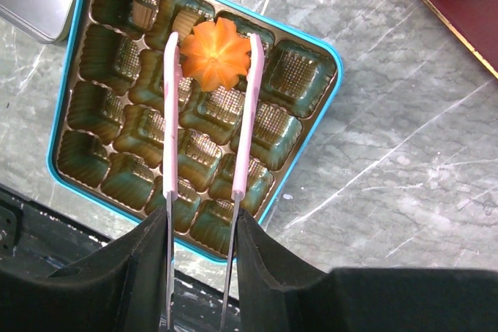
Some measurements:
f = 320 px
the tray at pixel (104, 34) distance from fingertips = 17.3 centimetres
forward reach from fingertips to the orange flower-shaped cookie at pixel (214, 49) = 5.7 centimetres
